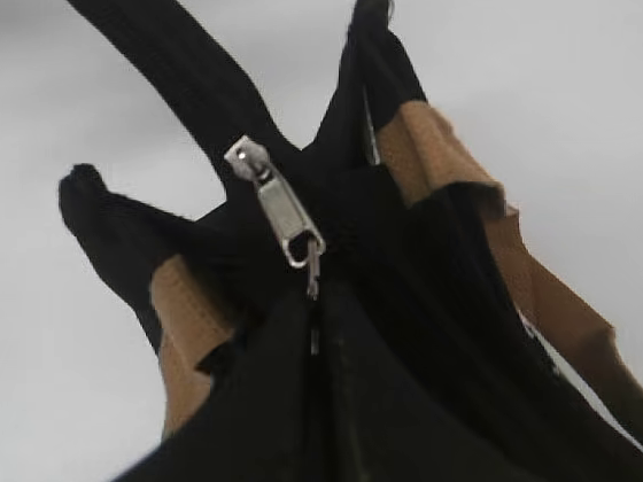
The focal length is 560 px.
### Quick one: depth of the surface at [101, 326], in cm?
32.5 centimeters

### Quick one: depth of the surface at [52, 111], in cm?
34.8 centimeters

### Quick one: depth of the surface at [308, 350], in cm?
9.8 centimeters

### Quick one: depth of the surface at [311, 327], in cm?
10.5 centimeters

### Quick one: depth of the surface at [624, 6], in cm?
38.1 centimeters

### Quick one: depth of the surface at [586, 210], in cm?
35.1 centimeters

